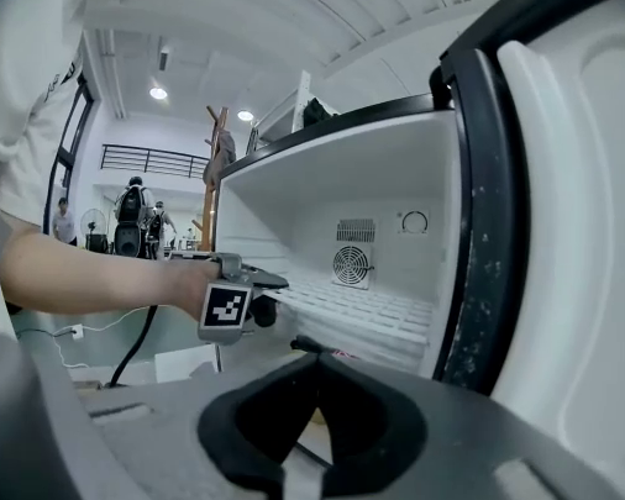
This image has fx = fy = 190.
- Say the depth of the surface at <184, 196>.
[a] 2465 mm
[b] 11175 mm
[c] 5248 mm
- c
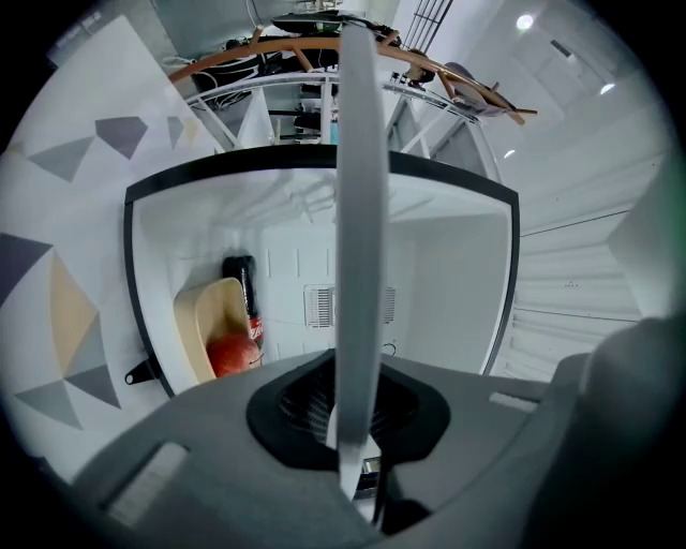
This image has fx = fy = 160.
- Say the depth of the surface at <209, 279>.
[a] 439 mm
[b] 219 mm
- b
